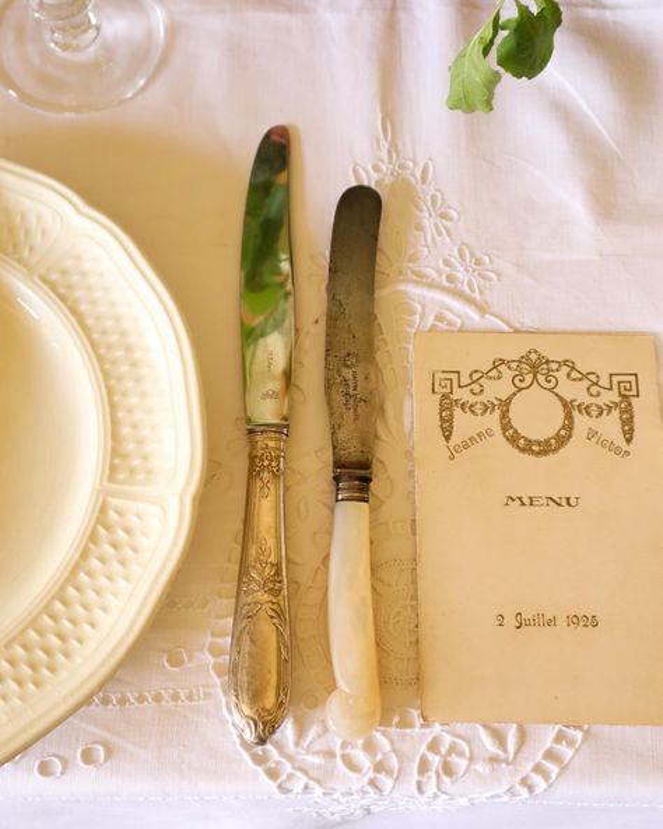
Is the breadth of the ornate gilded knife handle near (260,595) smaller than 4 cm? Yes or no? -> yes
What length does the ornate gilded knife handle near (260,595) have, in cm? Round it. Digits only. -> 12
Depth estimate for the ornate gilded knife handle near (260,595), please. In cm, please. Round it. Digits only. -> 47
